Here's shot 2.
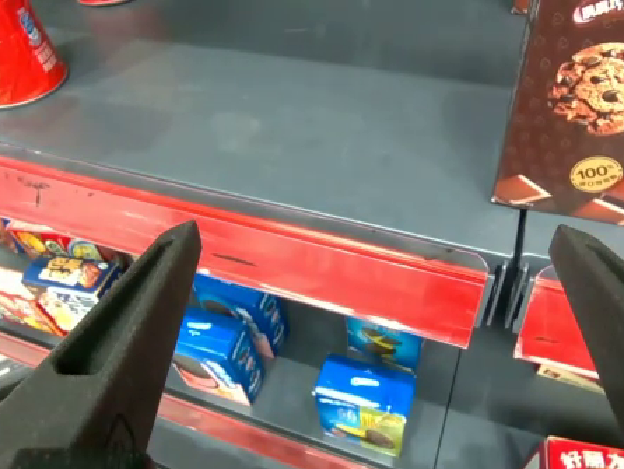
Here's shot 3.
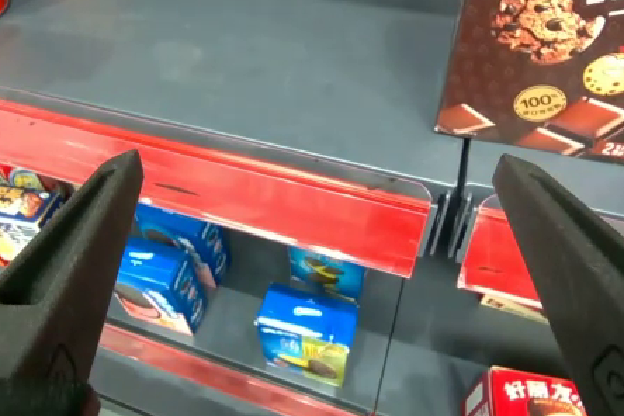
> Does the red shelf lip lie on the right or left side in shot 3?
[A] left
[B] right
[A] left
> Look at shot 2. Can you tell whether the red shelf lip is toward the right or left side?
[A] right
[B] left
[B] left
